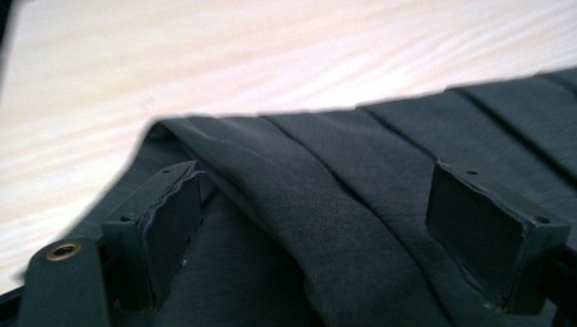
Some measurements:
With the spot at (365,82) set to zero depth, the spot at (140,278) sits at -16.3cm.
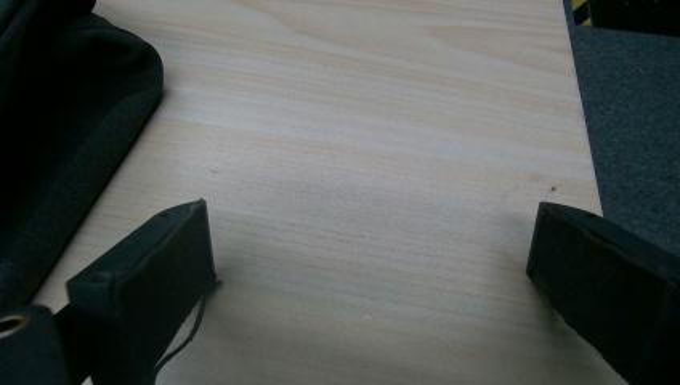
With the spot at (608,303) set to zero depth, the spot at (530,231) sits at 4.1cm.
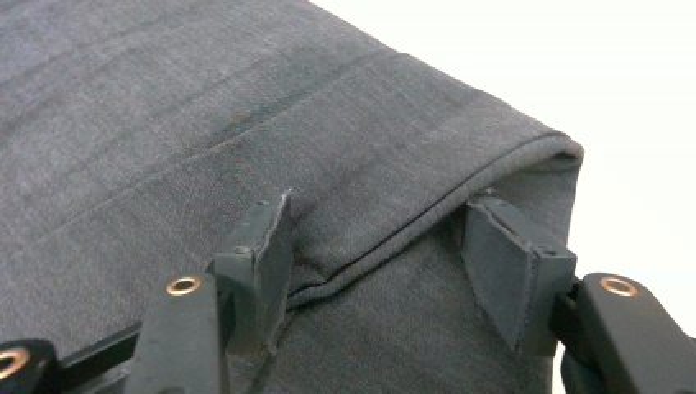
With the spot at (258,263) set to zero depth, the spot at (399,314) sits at 2.0cm.
